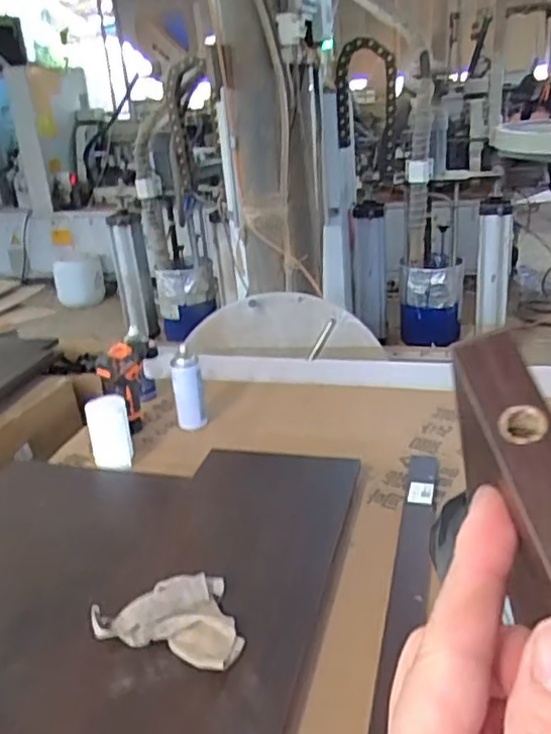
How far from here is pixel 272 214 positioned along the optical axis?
2112 millimetres

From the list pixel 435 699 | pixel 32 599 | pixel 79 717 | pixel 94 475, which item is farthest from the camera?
pixel 94 475

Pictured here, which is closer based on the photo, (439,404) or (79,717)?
(79,717)

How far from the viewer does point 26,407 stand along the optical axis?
1.651 meters

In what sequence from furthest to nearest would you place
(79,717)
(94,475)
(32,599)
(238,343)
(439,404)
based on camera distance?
(238,343), (439,404), (94,475), (32,599), (79,717)

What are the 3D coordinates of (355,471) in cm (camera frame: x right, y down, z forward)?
(15.4, 20.0, 127.7)

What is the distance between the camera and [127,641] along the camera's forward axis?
887 mm

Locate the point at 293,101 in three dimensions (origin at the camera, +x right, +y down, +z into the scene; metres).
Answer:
(0.055, -0.828, 2.035)

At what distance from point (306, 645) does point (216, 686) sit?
0.142 metres

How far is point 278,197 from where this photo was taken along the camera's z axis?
2067 mm

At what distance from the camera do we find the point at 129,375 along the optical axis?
149.3 cm

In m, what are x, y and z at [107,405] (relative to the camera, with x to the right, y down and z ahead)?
(-0.347, 0.080, 1.387)

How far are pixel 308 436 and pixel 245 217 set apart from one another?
889mm

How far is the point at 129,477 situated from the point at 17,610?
382mm

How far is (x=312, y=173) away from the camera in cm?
252.7

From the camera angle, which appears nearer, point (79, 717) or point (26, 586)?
point (79, 717)

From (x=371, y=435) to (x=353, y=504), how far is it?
270mm

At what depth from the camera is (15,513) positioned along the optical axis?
118.6 cm

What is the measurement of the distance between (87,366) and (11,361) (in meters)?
0.230

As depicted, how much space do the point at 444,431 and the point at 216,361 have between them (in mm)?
694

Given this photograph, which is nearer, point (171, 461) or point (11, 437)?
point (171, 461)

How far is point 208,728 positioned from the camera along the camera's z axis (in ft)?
2.519

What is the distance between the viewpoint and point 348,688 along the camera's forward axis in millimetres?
861
